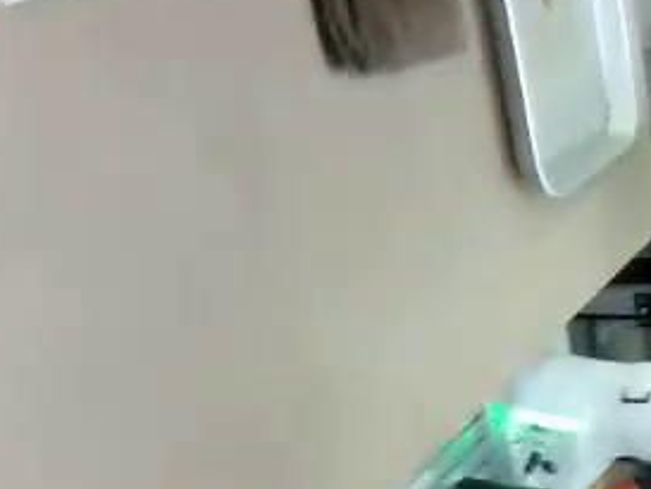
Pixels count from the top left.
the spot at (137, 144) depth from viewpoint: 15.9 inches
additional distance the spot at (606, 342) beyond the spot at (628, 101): 71.5 inches
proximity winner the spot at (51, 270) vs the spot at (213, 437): the spot at (51, 270)
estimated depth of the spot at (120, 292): 15.5 inches
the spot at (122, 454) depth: 15.3 inches
